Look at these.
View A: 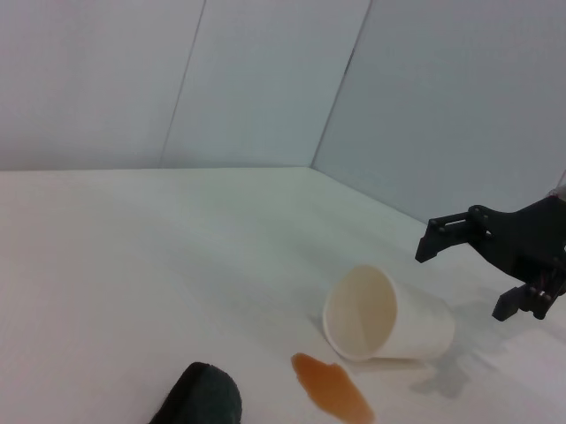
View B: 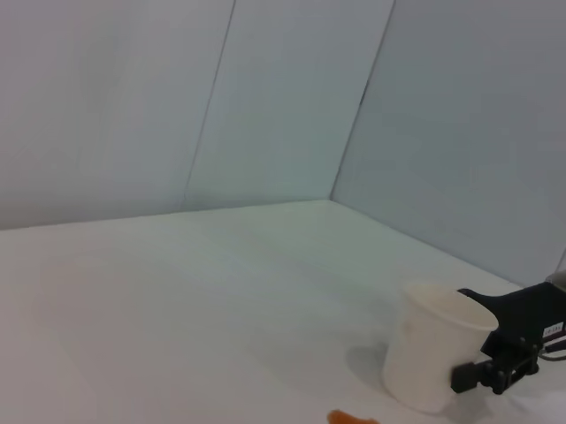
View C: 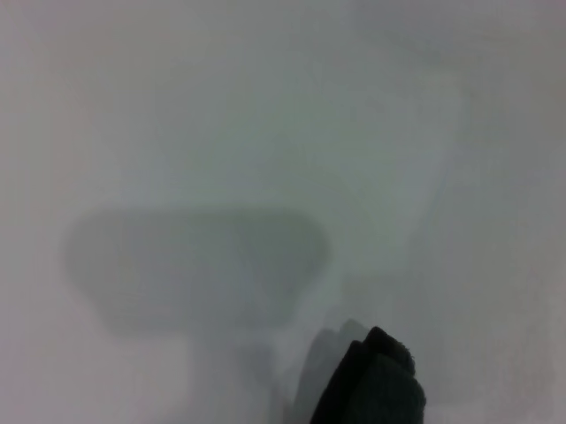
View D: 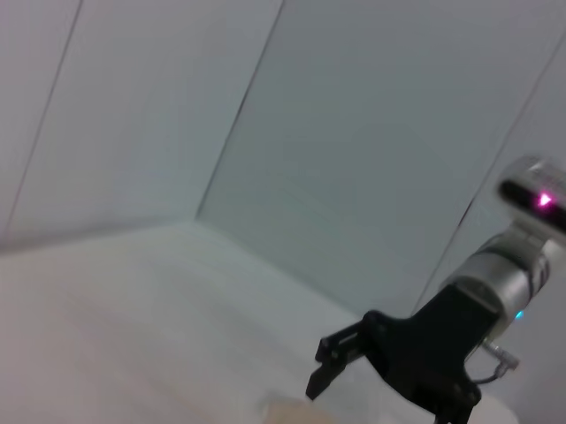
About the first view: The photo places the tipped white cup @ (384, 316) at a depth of 40 cm.
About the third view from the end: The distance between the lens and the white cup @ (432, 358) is 40 cm.
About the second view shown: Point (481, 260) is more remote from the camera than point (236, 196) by 13 cm.
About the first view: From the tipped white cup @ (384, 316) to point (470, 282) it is 35 cm.
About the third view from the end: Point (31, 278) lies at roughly 41 cm from the camera.
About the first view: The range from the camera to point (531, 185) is 83 cm.
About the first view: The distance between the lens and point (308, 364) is 38 cm.
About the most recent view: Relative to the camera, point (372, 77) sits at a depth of 81 cm.
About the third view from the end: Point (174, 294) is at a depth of 46 cm.
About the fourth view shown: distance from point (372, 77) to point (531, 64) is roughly 22 cm
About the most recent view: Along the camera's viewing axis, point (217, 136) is 86 cm out.
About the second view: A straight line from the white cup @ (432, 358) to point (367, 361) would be 7 cm long.
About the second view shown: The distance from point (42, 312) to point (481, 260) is 71 cm.
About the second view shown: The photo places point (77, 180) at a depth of 53 cm.
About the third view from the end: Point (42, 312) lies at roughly 37 cm from the camera.
